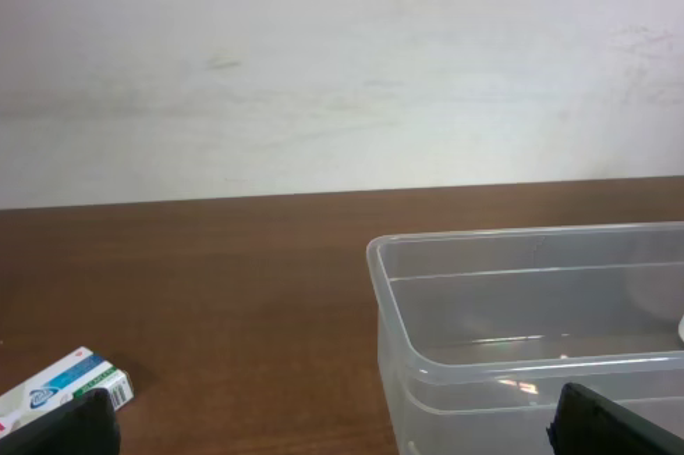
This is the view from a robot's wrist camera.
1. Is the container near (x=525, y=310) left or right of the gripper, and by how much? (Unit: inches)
Roughly 5.6 inches to the right for the container near (x=525, y=310).
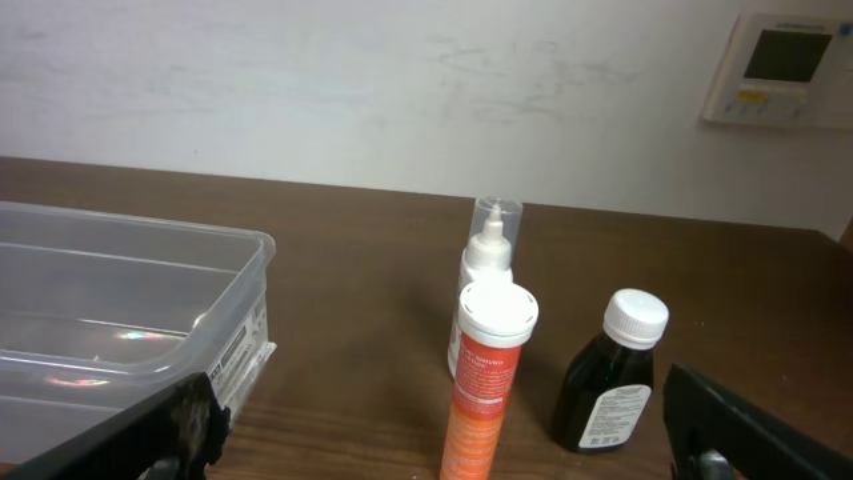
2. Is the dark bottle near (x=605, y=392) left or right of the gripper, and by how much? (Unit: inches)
Roughly 4.1 inches to the right for the dark bottle near (x=605, y=392).
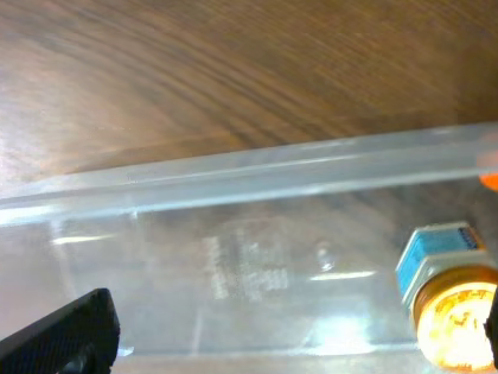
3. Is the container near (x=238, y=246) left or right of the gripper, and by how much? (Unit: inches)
Roughly 1.4 inches to the left for the container near (x=238, y=246).
